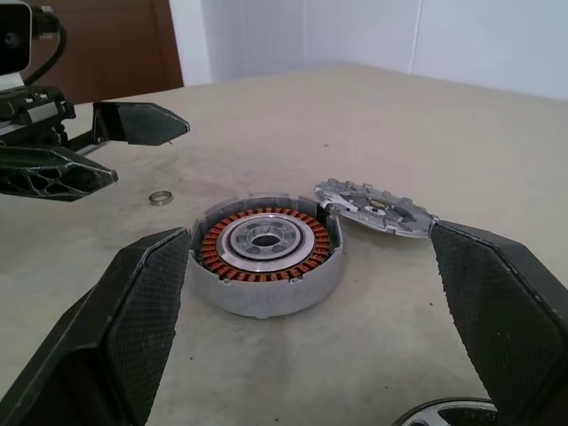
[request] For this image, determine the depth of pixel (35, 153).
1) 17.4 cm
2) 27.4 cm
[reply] 1)
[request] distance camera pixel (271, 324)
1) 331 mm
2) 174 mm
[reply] 2)
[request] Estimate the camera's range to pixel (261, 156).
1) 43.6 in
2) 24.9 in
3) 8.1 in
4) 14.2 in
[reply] 4)
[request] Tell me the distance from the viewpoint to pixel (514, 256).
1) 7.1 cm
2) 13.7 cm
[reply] 1)
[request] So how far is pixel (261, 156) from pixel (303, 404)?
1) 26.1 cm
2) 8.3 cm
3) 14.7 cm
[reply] 1)
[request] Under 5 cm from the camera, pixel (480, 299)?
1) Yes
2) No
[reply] 2)
